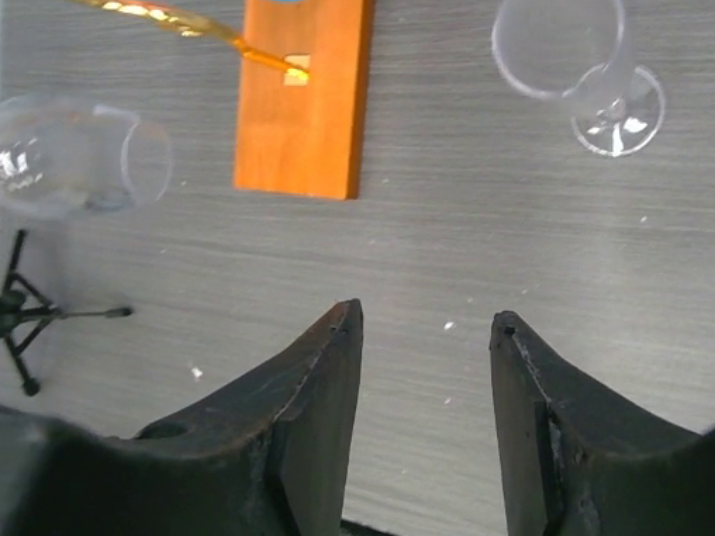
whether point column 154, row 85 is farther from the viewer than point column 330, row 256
Yes.
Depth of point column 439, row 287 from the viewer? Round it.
~19in.
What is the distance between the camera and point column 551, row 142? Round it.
~17in.
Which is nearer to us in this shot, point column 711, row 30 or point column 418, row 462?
Point column 711, row 30.
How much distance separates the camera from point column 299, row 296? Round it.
~22in.
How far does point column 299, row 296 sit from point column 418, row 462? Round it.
~7in.
